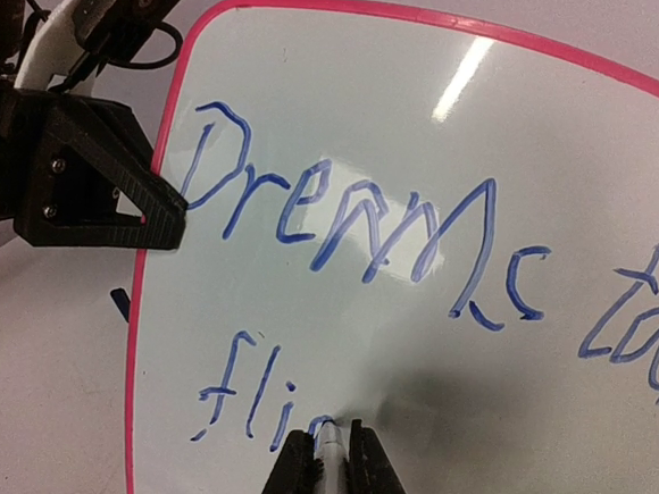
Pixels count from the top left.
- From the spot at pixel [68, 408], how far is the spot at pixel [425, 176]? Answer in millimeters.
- 338 millimetres
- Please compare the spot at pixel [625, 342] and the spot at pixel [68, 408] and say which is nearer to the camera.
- The spot at pixel [625, 342]
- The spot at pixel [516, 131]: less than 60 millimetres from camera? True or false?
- False
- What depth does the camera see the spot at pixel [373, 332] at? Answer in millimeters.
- 126 millimetres
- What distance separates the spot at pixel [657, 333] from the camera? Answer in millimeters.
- 93 millimetres
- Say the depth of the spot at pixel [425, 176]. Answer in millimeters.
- 116 millimetres
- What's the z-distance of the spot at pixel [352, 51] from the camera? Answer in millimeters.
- 120 millimetres
